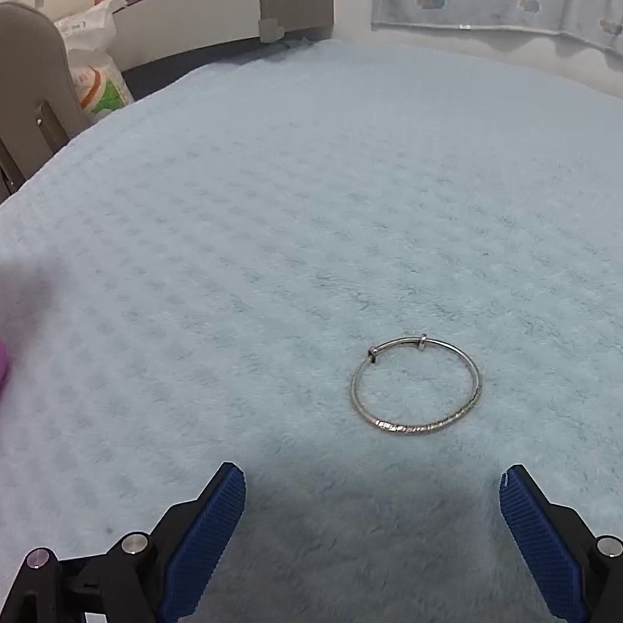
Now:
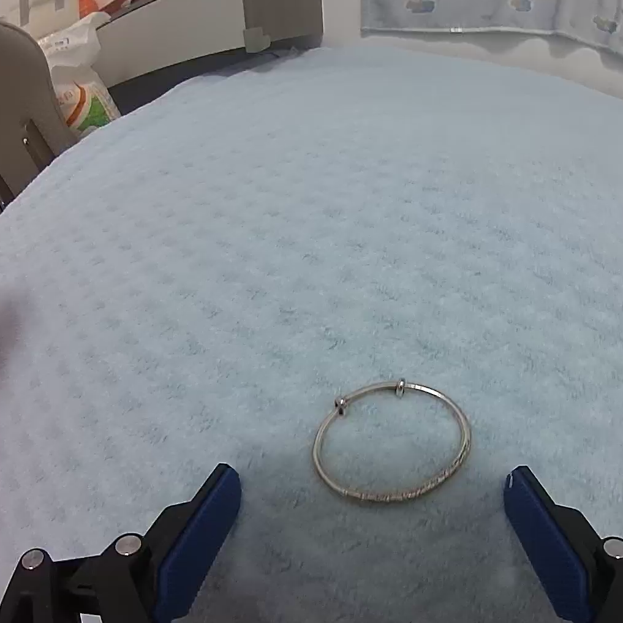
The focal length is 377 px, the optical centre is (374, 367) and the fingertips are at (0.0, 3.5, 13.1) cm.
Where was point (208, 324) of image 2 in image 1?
[251, 287]
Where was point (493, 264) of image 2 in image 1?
[498, 247]
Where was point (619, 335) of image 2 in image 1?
[606, 310]
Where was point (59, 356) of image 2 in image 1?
[99, 316]
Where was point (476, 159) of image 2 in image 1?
[484, 156]
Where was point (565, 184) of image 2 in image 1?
[564, 181]
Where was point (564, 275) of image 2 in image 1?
[559, 259]
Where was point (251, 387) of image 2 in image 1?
[294, 338]
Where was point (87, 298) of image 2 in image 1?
[125, 264]
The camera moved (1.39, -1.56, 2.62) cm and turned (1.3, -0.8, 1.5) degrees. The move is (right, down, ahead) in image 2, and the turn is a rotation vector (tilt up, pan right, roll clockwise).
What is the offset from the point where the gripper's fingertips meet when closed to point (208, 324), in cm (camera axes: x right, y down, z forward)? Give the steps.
Match in image 1: (251, 287)
Lens distortion: too large to triangulate
Estimated depth ≈ 15.8 cm
Right of the camera ≈ -7.5 cm
Down from the camera ≈ -2.0 cm
From the fingertips = (right, down, depth) - fingertips = (-7.5, -2.0, 15.8) - (0.0, 3.5, 13.1) = (-7.5, -5.5, 2.7) cm
Between the fingers? no
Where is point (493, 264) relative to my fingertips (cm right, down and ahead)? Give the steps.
Match in image 1: (498, 247)
Lens distortion: too large to triangulate
Estimated depth ≈ 18.2 cm
Right of the camera ≈ 6.1 cm
Down from the camera ≈ -5.3 cm
From the fingertips = (right, down, depth) - fingertips = (6.1, -5.3, 18.2) - (0.0, 3.5, 13.1) = (6.1, -8.8, 5.1) cm
Between the fingers? no
